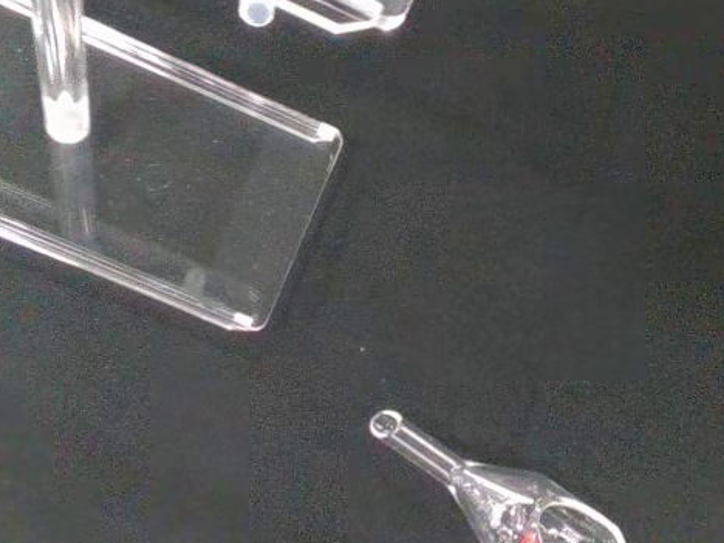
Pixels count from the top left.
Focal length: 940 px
In this image, the depth of pixel (221, 444) is roughly 0.338 meters.
Between pixel (62, 540) and pixel (226, 112), the more distant from the lens is pixel (226, 112).
Of pixel (170, 537) and pixel (174, 20), the more remote from the camera is pixel (174, 20).
distance from pixel (62, 540) to pixel (174, 20) is roughly 0.211 meters
The picture puts pixel (317, 218) at a depth of 0.378 meters.
In camera coordinates, pixel (251, 458) has a depth of 0.339 meters.
The estimated distance from pixel (317, 218) to pixel (221, 444) is 0.098 meters.
